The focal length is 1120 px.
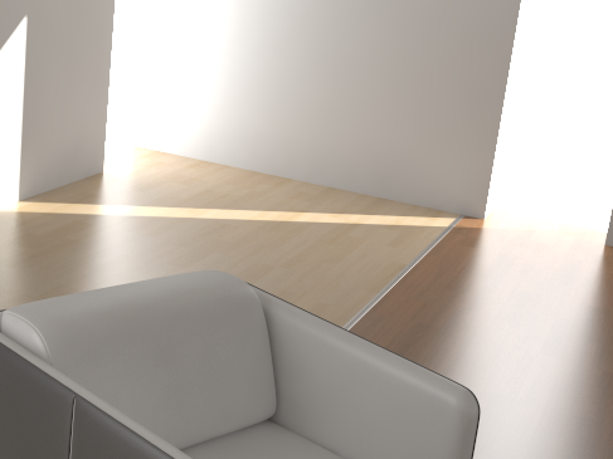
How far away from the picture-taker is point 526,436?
3.78 meters

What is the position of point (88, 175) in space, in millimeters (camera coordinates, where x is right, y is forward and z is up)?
(-1217, 6318, 303)

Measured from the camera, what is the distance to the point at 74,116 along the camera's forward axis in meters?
6.05

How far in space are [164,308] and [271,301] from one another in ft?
1.09

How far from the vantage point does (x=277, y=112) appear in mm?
6758

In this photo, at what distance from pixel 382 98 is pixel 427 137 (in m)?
0.35

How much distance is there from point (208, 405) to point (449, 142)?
13.1 feet

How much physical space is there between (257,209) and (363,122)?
933mm

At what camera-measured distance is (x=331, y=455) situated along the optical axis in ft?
8.91

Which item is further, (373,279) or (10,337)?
(373,279)

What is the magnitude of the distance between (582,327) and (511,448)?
135 centimetres

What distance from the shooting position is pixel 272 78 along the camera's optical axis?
672 cm

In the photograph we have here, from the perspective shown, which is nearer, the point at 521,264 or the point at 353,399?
the point at 353,399

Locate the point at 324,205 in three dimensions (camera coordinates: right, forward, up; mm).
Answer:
(102, 6326, 135)

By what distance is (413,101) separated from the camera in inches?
254

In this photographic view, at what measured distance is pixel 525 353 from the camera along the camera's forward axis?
14.8 feet

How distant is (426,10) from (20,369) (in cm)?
439

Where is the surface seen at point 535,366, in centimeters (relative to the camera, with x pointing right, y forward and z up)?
(91, 439, -54)

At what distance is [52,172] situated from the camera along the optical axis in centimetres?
596

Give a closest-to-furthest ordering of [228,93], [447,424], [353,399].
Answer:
[447,424], [353,399], [228,93]

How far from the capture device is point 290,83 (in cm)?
668

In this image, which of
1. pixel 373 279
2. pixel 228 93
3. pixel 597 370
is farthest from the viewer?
pixel 228 93

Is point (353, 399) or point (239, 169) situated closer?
point (353, 399)
